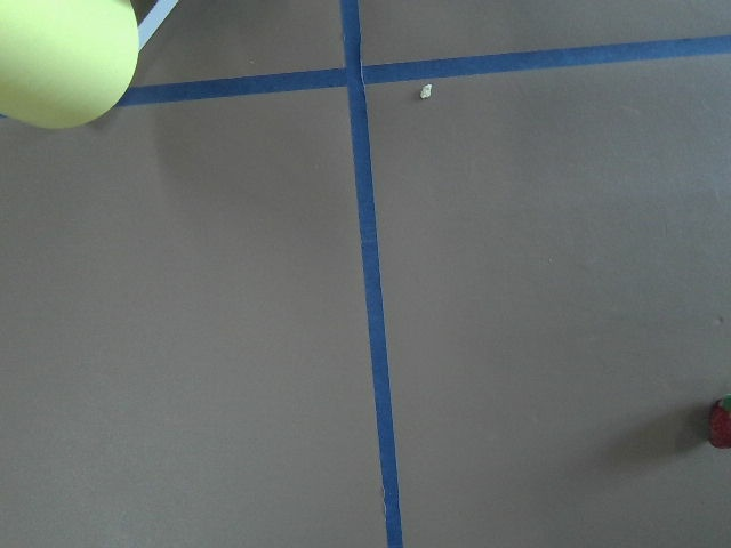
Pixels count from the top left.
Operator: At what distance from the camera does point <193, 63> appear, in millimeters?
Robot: 296 mm
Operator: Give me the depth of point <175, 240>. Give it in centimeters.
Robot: 31 cm
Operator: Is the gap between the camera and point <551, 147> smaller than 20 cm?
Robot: no
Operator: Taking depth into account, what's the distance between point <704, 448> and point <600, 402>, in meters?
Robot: 0.07 m
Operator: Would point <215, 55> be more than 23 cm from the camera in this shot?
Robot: yes
